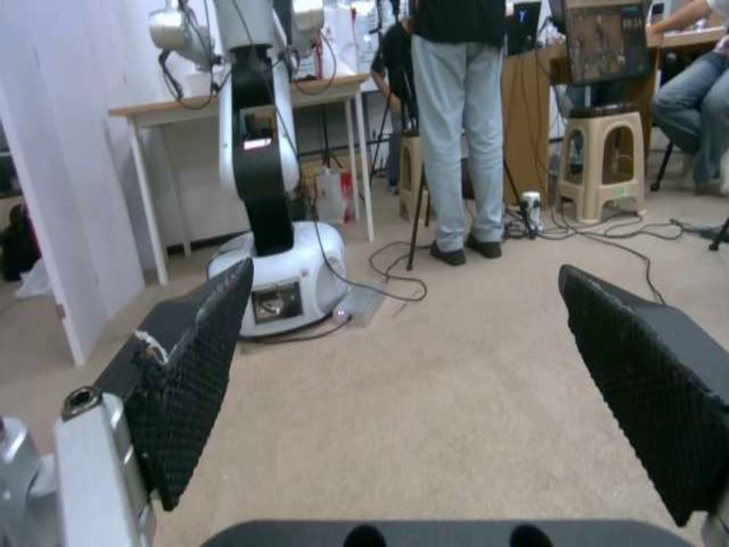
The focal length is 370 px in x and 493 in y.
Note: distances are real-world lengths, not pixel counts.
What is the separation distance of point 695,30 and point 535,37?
901 mm

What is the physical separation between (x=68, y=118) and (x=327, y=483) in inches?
62.48

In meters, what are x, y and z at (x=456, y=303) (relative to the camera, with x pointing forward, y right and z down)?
(1.417, 0.351, 0.075)

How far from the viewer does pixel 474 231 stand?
1.795 m

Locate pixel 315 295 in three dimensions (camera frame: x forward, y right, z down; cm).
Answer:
(137.4, -17.8, 5.2)

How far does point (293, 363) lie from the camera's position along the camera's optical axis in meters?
1.180

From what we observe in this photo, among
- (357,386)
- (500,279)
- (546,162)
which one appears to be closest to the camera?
(357,386)

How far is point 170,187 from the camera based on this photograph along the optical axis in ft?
7.905

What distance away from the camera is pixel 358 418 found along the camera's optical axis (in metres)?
0.916

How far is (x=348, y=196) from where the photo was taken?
8.897 ft

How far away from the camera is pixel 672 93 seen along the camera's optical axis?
6.822 ft

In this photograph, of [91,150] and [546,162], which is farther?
[546,162]

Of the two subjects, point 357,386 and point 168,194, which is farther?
point 168,194

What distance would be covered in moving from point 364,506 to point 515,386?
1.591ft

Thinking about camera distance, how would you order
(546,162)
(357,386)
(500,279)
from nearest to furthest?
(357,386) < (500,279) < (546,162)

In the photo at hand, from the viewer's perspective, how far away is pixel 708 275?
1.335 m

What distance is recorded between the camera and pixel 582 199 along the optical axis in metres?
1.992

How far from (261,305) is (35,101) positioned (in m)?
0.980

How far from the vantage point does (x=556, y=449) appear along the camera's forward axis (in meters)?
0.772

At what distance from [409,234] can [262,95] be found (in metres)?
1.180

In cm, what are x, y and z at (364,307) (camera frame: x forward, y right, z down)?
(144.9, 0.4, 8.8)

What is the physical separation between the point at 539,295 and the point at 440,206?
20.98 inches
